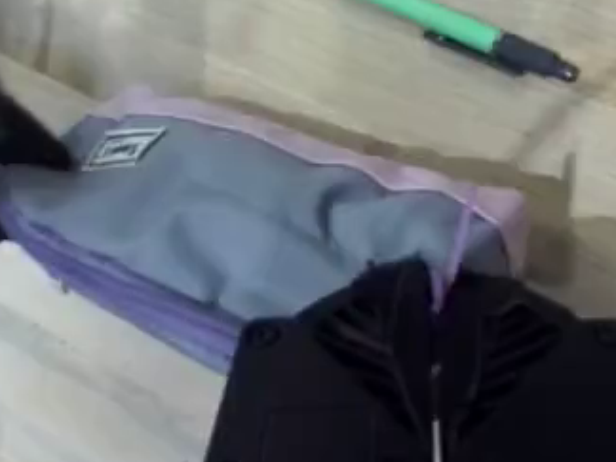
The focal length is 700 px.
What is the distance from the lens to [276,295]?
0.232 metres

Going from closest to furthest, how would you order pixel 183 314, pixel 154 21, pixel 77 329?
1. pixel 183 314
2. pixel 154 21
3. pixel 77 329

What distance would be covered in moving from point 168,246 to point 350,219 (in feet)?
0.206

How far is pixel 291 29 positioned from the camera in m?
0.314

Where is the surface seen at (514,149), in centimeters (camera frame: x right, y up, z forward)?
(8.3, 3.3, 27.4)

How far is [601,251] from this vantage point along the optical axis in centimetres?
26.4

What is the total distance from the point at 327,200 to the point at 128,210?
72 mm

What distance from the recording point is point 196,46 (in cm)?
34.0

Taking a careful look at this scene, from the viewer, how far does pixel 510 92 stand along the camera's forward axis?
27.1cm

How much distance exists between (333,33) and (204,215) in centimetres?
10.7

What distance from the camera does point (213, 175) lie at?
0.262 metres

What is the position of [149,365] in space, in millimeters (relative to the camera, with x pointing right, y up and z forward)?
(-82, -72, 392)

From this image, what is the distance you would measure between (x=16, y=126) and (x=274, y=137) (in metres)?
0.096

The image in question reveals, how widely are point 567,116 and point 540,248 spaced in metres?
0.054

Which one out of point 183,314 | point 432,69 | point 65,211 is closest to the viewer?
point 183,314

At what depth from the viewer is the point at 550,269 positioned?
27.5cm

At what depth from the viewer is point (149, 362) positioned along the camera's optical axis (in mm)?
392

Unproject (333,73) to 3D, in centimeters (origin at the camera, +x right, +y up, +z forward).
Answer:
(1.2, 6.9, 30.8)

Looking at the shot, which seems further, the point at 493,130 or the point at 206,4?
the point at 206,4

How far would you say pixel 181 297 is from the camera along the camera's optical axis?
245 mm

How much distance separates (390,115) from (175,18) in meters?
0.117

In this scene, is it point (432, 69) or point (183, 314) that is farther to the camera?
point (432, 69)

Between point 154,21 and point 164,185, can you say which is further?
point 154,21
